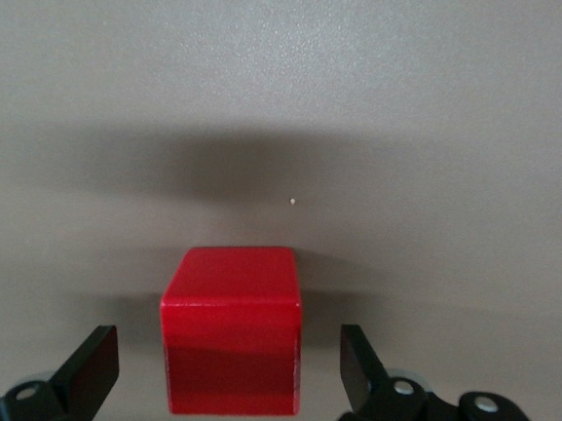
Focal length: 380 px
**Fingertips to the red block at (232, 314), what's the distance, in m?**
0.039

